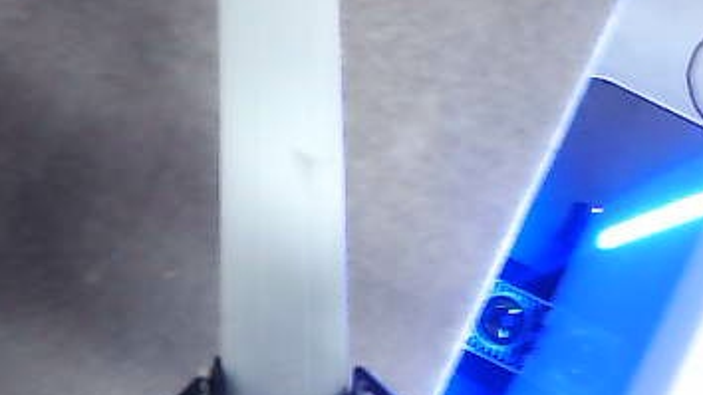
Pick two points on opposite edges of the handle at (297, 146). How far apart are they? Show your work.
Real size ≈ 1.6 cm
Opposite edges: (221, 148), (342, 146)
Size in pixels = sqrt((342 - 221)^2 + (148 - 146)^2) = 121 px
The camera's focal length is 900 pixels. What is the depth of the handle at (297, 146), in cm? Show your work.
Depth = focal length * real size / size in pixels = 900 * 1.6 / 121 = 11.9 cm
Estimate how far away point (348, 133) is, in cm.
22.6
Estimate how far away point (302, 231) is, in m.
0.12
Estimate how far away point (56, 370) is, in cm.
22.0
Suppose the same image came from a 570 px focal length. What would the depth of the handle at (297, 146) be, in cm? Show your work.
Depth = focal length * real size / size in pixels = 570 * 1.6 / 121 = 7.5 cm
